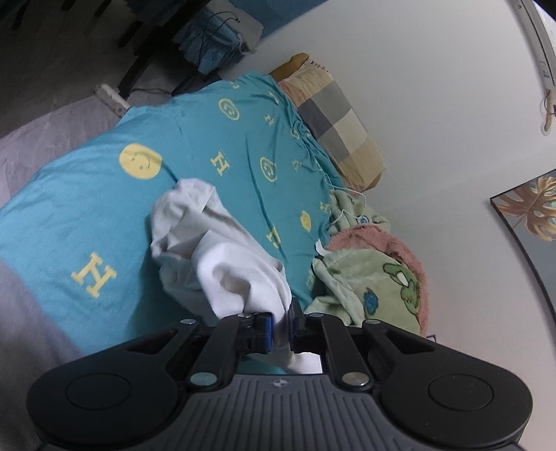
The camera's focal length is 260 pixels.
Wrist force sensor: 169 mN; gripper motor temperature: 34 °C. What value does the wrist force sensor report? The wrist force sensor reports 169 mN.
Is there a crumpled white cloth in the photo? Yes, a crumpled white cloth is present in the photo.
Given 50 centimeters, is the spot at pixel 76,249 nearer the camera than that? Yes.
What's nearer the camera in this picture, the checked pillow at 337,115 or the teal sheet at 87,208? teal sheet
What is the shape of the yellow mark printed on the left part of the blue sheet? The yellow mark is approximately round.
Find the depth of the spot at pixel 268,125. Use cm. 80
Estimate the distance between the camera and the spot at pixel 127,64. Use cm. 83
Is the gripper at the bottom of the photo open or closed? The gripper appears to be nearly closed, with only a narrow gap between its fingers.
